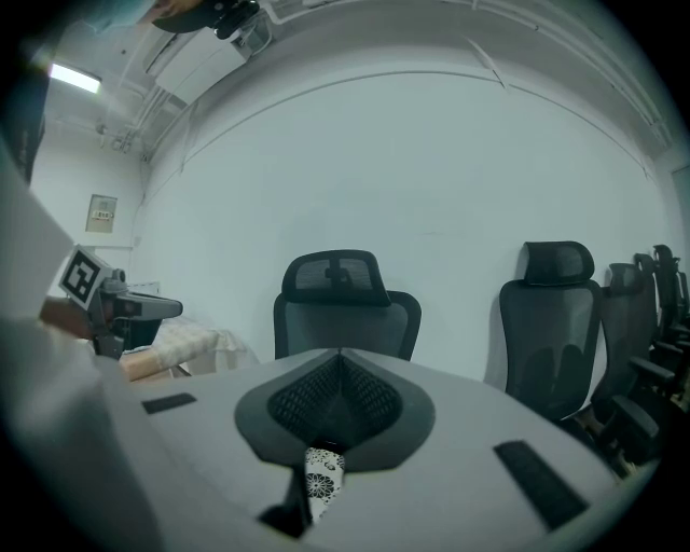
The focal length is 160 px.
[request] By how much does the camera's distance to pixel [363, 202] exceed its distance to pixel [381, 302]? Measure in cm. Number only.
[reply] 13.9
[request] Which is further into the scene, pixel [312, 298] or pixel [316, 248]?
[reply] pixel [316, 248]
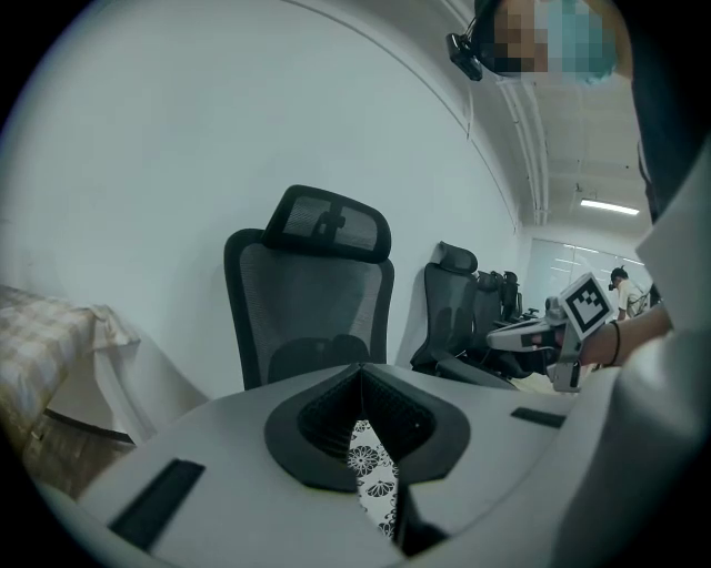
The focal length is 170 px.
[request] By how much does the camera's distance to pixel [428, 230] exceed its distance to pixel [214, 282]? Measure in cm. Number only.
[reply] 45.6
[request] Which is further into the scene, pixel [493, 190] or pixel [462, 344]?
[reply] pixel [493, 190]
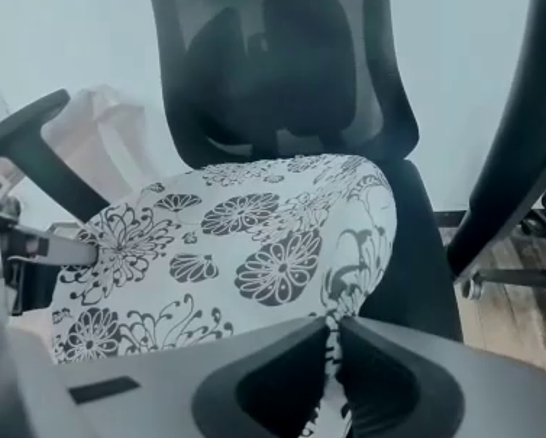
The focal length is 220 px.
[request] By how much does the camera's distance to pixel [286, 153] exceed its distance to pixel [264, 289]? Measure in cm. Number only.
[reply] 23.7
[request] Which is further into the scene, pixel [273, 92] or pixel [436, 154]?
[reply] pixel [436, 154]
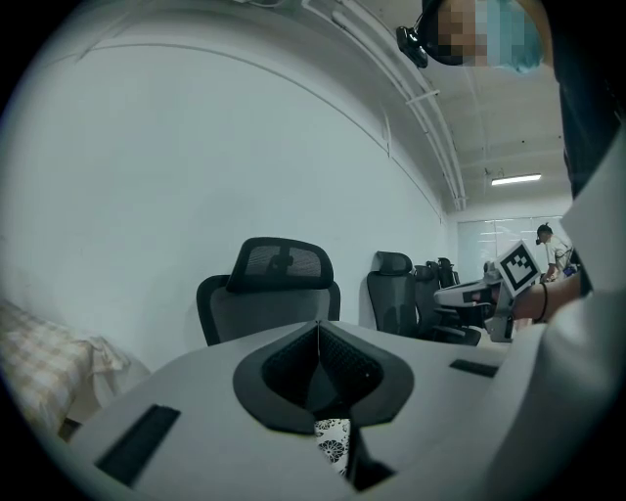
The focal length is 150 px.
[request] By how much does the camera's distance to pixel [431, 193] exceed its distance to pixel [311, 123]? Measure in cm. Number only.
[reply] 146.8
[request] Which is further into the scene, pixel [442, 280] or pixel [218, 211]?
[reply] pixel [442, 280]
